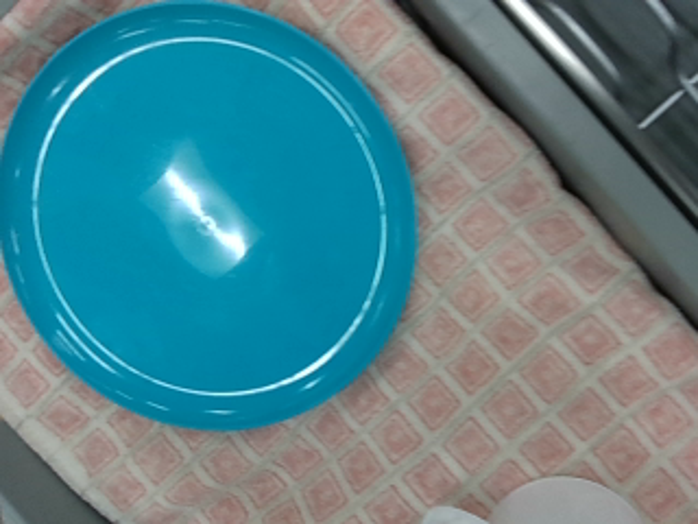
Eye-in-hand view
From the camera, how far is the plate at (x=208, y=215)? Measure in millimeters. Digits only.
281
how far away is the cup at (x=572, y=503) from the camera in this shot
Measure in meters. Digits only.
0.265
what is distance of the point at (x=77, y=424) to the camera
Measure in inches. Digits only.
12.1
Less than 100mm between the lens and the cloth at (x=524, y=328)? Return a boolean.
false
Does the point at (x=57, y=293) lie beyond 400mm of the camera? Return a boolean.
false
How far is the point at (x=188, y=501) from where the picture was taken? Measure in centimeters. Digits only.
30.4
